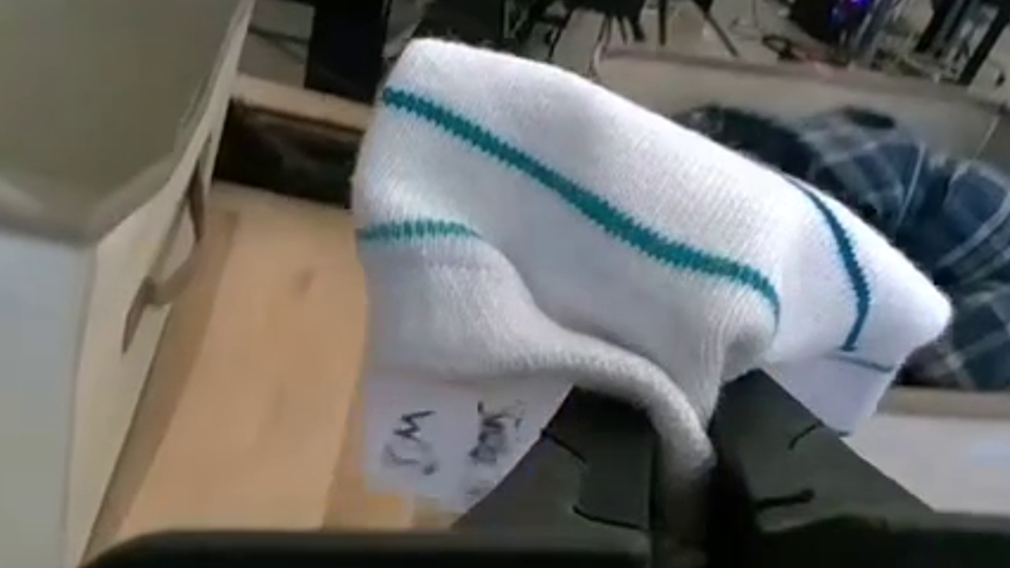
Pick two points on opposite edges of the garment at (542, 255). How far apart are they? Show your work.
True size ≈ 7.5 cm
Endpoints: (354, 189), (892, 378)
Size in the image = √((892 − 354)² + (378 − 189)²) = 570 px
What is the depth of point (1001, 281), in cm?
37.0
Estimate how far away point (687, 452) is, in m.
0.079
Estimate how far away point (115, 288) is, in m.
0.258
